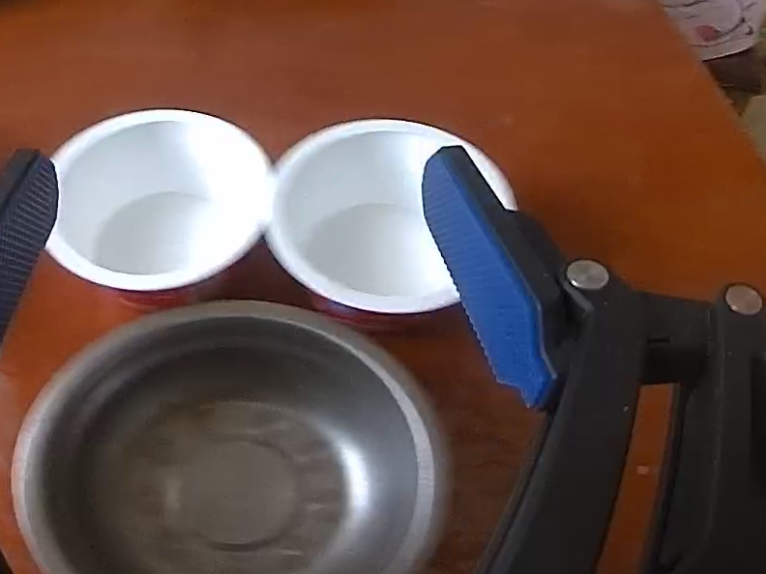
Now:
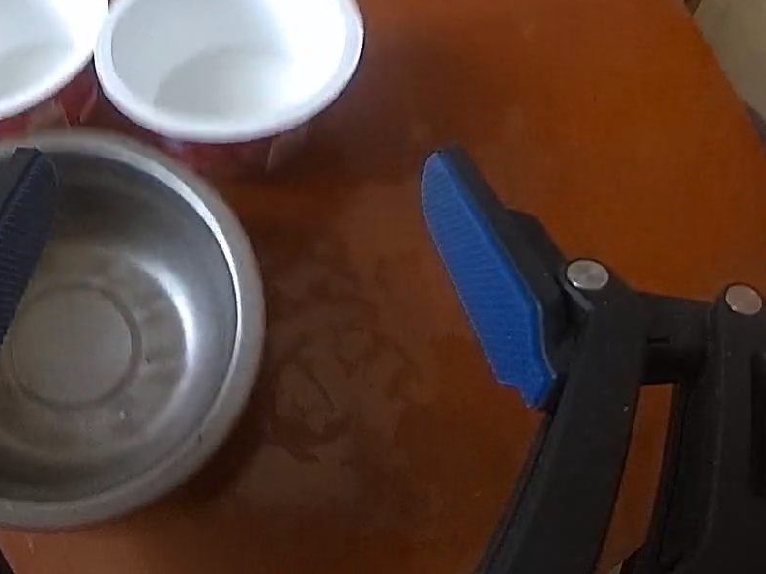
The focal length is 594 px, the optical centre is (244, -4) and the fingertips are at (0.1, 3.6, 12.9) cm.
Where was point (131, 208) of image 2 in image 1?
[291, 366]
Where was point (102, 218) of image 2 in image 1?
[262, 376]
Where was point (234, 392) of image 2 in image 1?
[416, 531]
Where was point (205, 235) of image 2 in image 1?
[369, 383]
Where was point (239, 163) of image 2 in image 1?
[399, 324]
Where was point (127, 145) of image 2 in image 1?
[291, 312]
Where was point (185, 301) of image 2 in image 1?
[348, 447]
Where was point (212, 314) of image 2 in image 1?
[381, 458]
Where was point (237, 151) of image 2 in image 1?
[400, 317]
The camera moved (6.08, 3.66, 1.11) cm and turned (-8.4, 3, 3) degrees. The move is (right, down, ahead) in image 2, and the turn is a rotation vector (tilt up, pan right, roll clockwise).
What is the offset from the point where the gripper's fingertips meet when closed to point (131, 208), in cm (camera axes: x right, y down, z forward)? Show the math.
In image 1: (291, 366)
Lens distortion: too large to triangulate
Depth ≈ 20.7 cm
Right of the camera ≈ -4.2 cm
Down from the camera ≈ 7.8 cm
From the fingertips = (right, down, depth) - fingertips = (-4.2, 7.8, 20.7) - (0.1, 3.6, 12.9) = (-4.3, 4.2, 7.8) cm
Between the fingers? no
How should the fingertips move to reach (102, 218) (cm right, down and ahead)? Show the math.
In image 1: (262, 376)
Lens distortion: too large to triangulate
Depth ≈ 21.2 cm
Right of the camera ≈ -5.4 cm
Down from the camera ≈ 8.5 cm
From the fingertips = (right, down, depth) - fingertips = (-5.4, 8.5, 21.2) - (0.1, 3.6, 12.9) = (-5.5, 4.9, 8.3) cm
Between the fingers? no
